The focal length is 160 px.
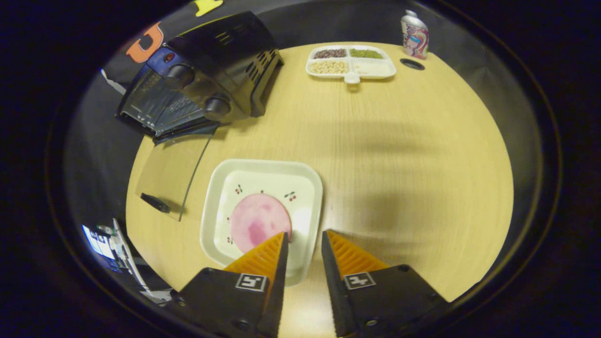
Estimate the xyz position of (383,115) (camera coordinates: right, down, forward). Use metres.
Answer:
(0.110, -0.081, 0.178)

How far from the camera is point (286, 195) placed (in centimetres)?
17.7

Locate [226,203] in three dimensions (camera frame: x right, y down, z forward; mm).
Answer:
(-103, 54, 200)

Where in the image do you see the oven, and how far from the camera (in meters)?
[206,74], 0.116 meters

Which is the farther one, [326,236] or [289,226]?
[289,226]

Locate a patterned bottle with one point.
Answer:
[415,35]

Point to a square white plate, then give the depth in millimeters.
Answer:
(305, 188), 174 millimeters

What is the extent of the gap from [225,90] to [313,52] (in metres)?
0.249

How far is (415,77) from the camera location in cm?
18.3

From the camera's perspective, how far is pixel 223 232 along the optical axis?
185mm

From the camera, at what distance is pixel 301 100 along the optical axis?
225 mm

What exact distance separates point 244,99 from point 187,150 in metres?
0.189

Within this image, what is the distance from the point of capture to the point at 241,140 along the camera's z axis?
0.231 meters

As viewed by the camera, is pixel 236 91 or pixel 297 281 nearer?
pixel 297 281

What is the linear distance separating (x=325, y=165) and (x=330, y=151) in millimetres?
20

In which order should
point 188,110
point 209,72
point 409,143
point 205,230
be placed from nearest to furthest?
point 209,72
point 409,143
point 205,230
point 188,110

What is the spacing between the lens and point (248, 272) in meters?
0.076

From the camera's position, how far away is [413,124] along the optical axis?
161 mm

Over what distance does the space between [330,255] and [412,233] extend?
9.6 cm

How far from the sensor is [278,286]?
0.219 feet
